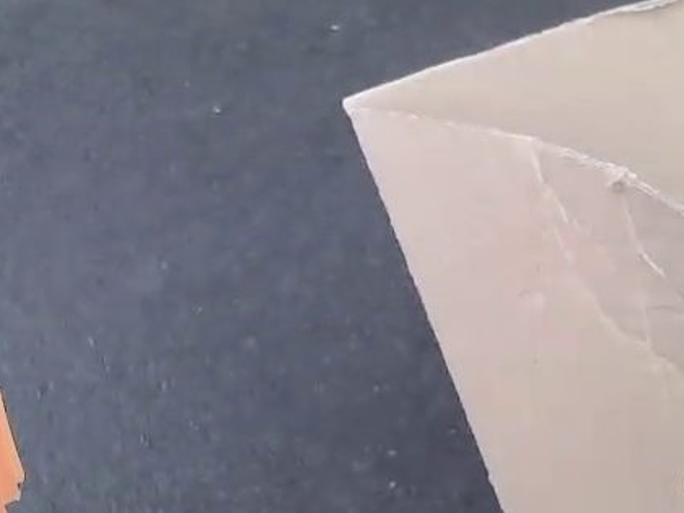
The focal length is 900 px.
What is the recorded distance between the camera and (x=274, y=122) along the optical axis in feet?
1.095

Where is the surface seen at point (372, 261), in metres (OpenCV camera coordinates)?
(0.010, 0.002, 0.313)

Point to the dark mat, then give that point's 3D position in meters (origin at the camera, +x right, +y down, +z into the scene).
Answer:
(95, 184), at (-0.090, -0.026, 0.316)

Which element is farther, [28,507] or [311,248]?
[311,248]

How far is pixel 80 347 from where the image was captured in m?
0.291

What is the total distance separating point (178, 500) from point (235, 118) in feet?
0.469

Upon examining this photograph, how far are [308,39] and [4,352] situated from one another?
17.0 cm

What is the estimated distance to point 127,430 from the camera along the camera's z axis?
11.04 inches

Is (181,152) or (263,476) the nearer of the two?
(263,476)

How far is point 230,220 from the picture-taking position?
0.315m

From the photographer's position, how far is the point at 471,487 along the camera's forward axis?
0.927 feet

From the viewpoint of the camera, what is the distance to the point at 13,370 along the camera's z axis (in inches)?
11.21

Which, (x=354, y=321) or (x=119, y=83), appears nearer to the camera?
(x=354, y=321)

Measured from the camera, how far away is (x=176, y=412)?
0.285m

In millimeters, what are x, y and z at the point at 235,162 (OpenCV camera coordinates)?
(-39, -34, 325)

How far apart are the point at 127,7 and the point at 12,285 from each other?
5.08 inches

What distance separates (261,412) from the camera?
287mm

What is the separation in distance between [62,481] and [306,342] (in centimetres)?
9.5
